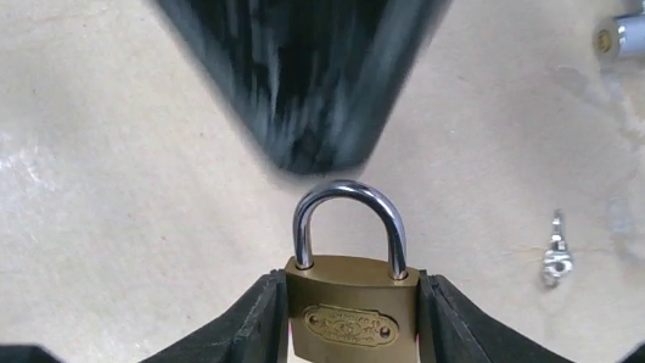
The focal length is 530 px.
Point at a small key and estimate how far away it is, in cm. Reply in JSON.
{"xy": [556, 268], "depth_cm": 28.3}
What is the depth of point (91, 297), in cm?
25.2
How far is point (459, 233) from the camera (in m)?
0.277
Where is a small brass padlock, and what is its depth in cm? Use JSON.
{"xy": [352, 292], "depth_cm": 13.5}
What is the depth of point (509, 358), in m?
0.080
